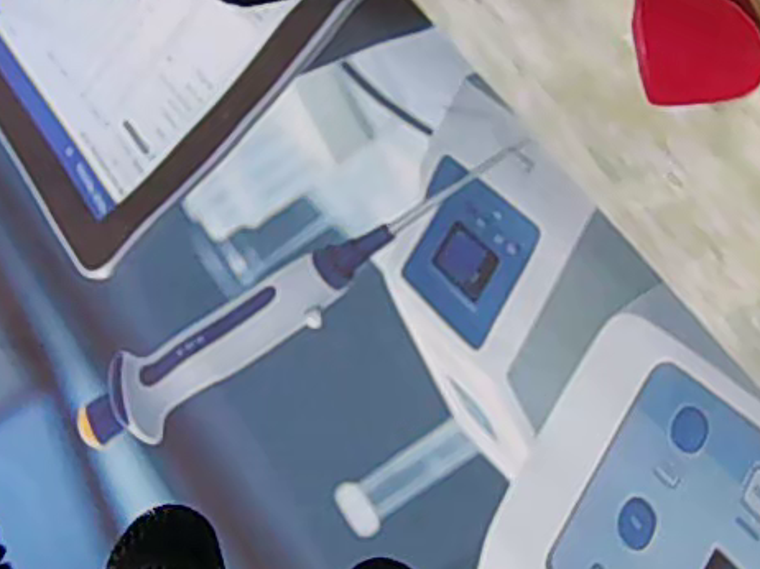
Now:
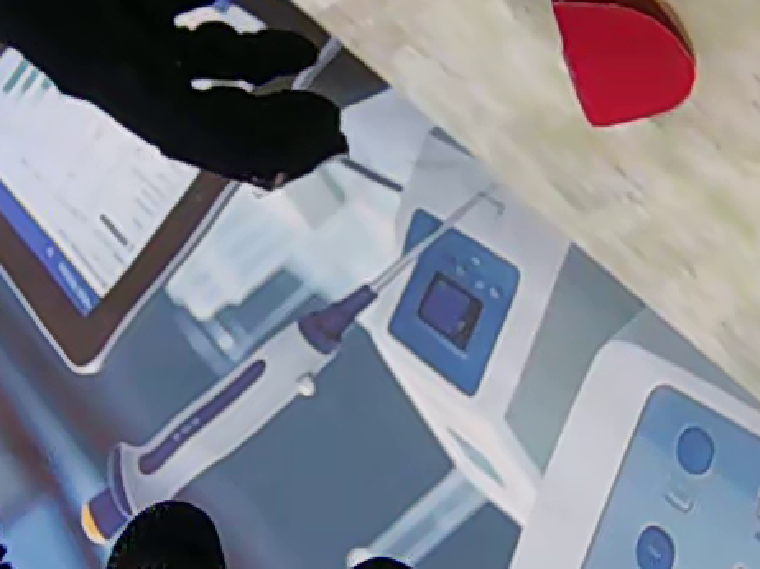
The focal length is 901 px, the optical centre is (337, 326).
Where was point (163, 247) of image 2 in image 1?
[184, 160]
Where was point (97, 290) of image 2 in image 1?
[114, 196]
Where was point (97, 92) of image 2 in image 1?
moved
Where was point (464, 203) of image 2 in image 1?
[493, 155]
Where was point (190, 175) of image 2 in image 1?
[218, 91]
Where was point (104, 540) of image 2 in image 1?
[98, 445]
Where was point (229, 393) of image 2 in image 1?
[236, 316]
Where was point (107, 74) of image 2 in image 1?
moved
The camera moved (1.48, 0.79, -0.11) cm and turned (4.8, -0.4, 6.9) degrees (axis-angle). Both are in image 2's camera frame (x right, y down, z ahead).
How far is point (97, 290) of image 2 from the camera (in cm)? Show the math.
In image 1: (114, 196)
Lens distortion: small
Without the rotation = (114, 196) rotated by (-4.8, 0.4, -6.9) degrees = (113, 299)
Parallax in x = 113 - 97 = 16 px
Pixels from centre = 113 - 337 = -224 px
Depth = (focal length * move right - pixels from centre * move ahead) / parallax = (901 * 1.48 - (-224) * (-0.11)) / 16 = (1333.48 - 24.64) / 16 = 1308.84 / 16 = 81.8 cm
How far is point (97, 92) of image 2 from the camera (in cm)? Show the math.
In image 1: it moved, so can't triangulate
Estimated depth ≈ 27.7 cm
